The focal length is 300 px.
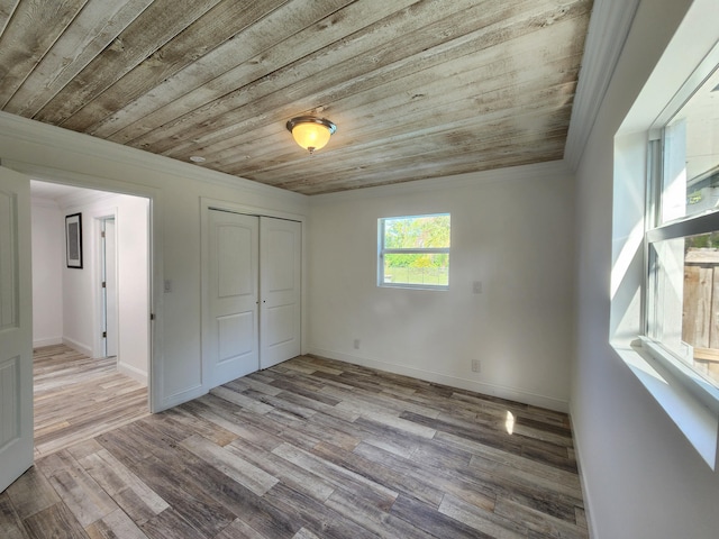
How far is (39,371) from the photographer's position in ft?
12.2

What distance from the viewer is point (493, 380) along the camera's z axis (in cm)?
308

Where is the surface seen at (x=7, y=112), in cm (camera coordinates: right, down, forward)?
(-224, -100, 189)

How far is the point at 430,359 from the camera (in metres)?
3.45

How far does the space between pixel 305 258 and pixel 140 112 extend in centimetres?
269

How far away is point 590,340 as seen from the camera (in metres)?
1.76

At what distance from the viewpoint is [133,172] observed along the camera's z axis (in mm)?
2564

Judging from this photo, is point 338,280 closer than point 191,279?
No

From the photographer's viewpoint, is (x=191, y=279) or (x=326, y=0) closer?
(x=326, y=0)

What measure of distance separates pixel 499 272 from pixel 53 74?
3.53 meters

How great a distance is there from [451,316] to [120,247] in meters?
4.04

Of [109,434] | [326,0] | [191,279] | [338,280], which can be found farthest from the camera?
[338,280]

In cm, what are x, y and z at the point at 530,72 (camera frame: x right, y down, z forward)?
(84, -97, 145)

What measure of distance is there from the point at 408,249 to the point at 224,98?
2495 mm

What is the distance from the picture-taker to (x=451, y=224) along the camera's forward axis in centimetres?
329

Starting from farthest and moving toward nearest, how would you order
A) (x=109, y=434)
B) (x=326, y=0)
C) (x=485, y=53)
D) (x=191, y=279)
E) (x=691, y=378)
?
(x=191, y=279)
(x=109, y=434)
(x=485, y=53)
(x=326, y=0)
(x=691, y=378)

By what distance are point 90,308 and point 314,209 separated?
353 cm

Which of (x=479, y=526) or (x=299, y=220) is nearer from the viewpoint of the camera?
(x=479, y=526)

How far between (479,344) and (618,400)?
6.60 feet

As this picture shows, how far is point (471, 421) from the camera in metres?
2.61

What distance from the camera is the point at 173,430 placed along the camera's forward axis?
97.3 inches

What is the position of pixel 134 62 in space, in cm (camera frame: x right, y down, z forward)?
(-108, -100, 142)

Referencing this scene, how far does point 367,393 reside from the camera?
3.16 metres
